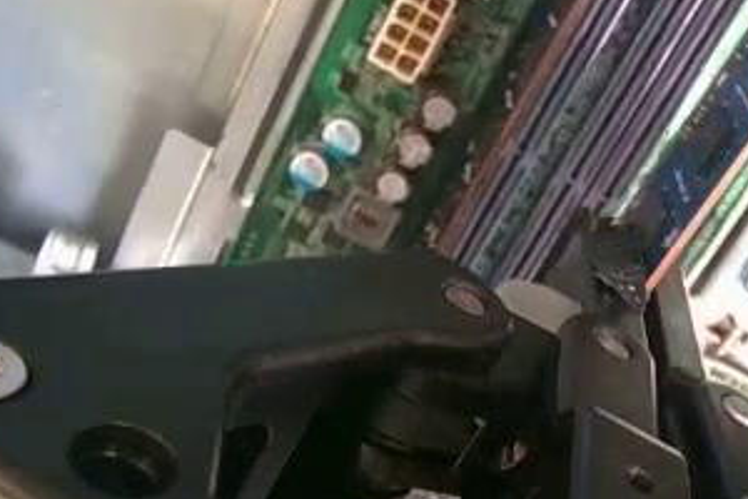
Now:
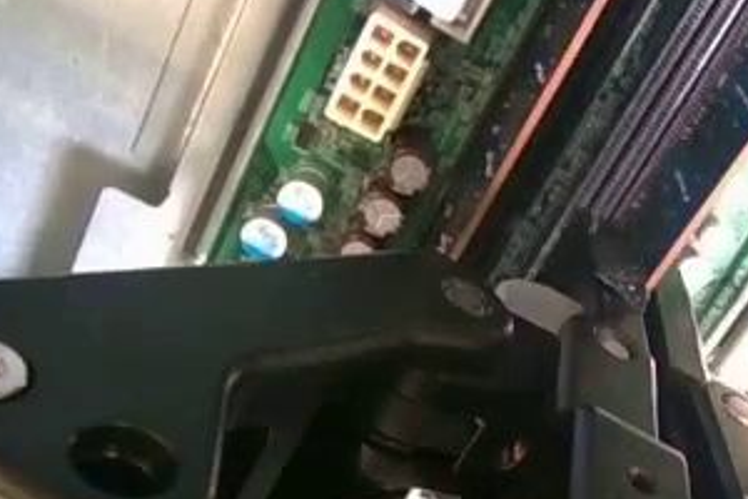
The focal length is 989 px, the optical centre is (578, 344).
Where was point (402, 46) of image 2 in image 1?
[434, 0]
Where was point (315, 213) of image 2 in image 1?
[354, 148]
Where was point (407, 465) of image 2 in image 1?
on the gripper
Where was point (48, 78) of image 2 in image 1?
[119, 34]
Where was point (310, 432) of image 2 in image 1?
on the gripper
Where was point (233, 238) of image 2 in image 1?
[281, 172]
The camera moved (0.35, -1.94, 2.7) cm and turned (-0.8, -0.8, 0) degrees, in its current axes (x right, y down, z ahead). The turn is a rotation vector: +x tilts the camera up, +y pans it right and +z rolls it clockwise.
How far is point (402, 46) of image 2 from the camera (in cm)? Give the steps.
Same point in image 1: (434, 0)
Lens distortion: small
Corrected for the turn = (434, 0) rotated by (0.8, 0.8, 0) degrees = (447, -15)
Shift in y = -15 − 46 = -61 px
Pixels from centre = -15 − 344 = -359 px
Depth = (focal length × move down − pixels from centre × move ahead) / shift = (989 × (-1.94) − (-359) × 2.7) / (-61) = (-1918.66 − (-969.3)) / (-61) = -949.36 / (-61) = 15.6 cm
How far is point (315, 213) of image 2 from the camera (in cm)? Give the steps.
Same point in image 1: (354, 148)
Lens distortion: small
Corrected for the turn = (354, 148) rotated by (0.8, 0.8, 0) degrees = (368, 134)
Shift in y = 134 − 213 = -79 px
Pixels from centre = 134 − 344 = -210 px
Depth = (focal length × move down − pixels from centre × move ahead) / shift = (989 × (-1.94) − (-210) × 2.7) / (-79) = (-1918.66 − (-567)) / (-79) = -1351.66 / (-79) = 17.1 cm
